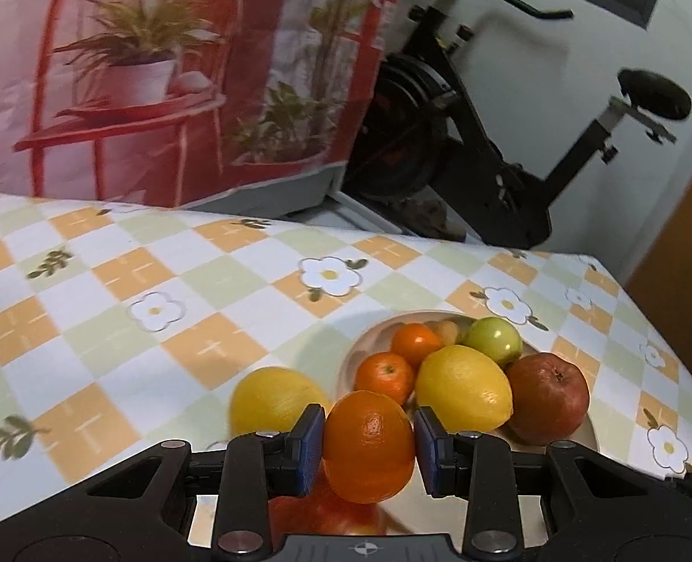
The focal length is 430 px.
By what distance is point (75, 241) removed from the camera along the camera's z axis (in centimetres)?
34.3

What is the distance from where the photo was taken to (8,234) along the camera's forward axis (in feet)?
1.071

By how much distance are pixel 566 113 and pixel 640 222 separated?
42.6cm

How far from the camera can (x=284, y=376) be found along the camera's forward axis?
220 millimetres

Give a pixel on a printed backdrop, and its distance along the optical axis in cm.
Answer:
(157, 57), 66.4 cm

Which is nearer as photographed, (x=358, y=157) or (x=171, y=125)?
(x=171, y=125)

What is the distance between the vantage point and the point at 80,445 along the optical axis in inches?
8.07

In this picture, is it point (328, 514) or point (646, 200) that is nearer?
point (328, 514)

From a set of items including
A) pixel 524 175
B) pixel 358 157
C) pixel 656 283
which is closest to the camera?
pixel 656 283

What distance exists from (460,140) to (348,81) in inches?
14.45

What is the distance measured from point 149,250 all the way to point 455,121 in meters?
1.058

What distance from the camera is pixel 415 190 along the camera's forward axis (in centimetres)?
135.0

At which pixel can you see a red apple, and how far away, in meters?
(549, 395), 0.250 meters

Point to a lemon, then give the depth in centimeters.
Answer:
[461, 387], 24.3 centimeters

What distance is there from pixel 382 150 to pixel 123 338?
3.894ft

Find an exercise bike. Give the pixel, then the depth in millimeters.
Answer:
(496,155), 964 millimeters

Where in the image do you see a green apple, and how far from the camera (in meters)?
(493, 338), 0.293 meters

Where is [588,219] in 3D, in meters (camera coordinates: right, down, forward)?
(0.801, -0.218, 1.268)

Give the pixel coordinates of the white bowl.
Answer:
(587, 435)

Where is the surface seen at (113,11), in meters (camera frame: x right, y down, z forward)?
(-0.392, -0.459, 0.538)

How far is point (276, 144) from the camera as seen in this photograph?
105.9 centimetres

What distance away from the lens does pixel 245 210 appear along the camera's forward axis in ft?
3.653

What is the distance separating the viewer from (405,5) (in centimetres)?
113.0
